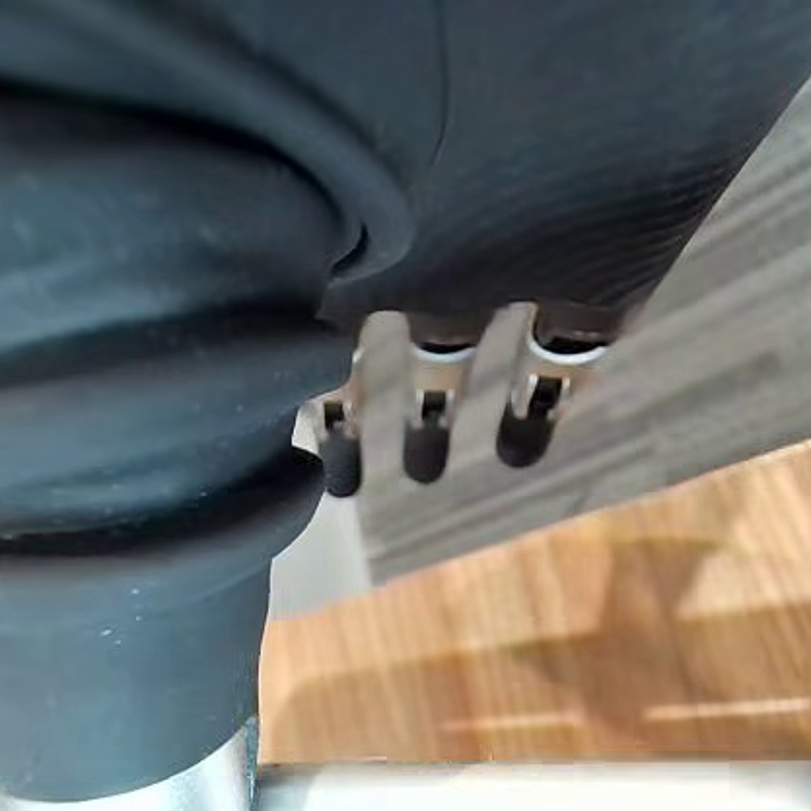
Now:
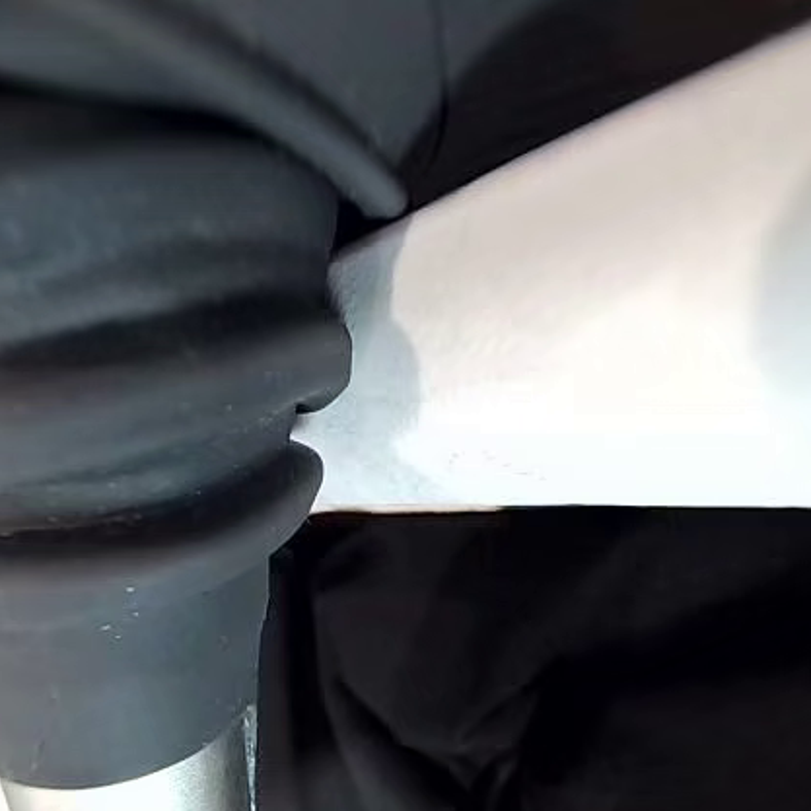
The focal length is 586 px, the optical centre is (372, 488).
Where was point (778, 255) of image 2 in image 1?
out of view
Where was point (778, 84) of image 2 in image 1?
out of view
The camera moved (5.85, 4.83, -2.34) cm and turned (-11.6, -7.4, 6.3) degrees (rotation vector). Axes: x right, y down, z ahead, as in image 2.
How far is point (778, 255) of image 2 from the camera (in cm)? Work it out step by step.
Same point in image 1: out of view, so can't triangulate
Depth by eye ~ 4.2 cm
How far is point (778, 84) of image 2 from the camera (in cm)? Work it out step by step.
Same point in image 1: out of view, so can't triangulate
Depth by eye ~ 3.9 cm
